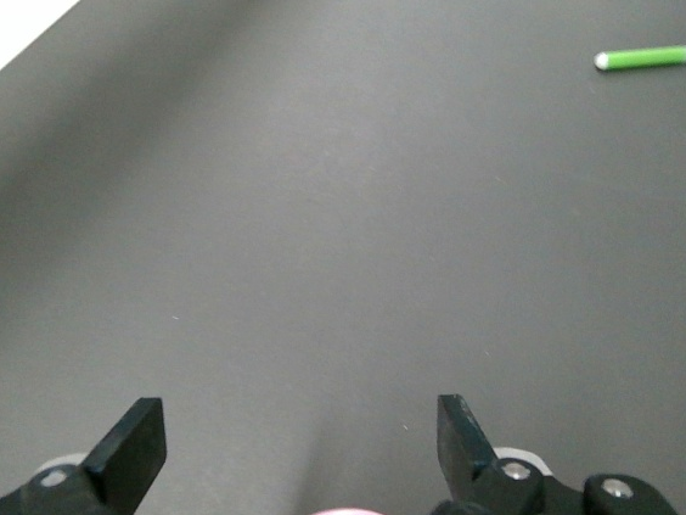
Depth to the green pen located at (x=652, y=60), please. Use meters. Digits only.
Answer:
0.513
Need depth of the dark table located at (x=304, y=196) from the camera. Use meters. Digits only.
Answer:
0.405
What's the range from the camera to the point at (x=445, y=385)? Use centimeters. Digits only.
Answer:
32.4
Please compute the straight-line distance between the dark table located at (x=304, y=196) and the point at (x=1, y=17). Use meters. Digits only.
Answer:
0.446
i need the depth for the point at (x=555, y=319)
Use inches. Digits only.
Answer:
13.9
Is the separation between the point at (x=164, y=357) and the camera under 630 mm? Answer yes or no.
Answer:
yes
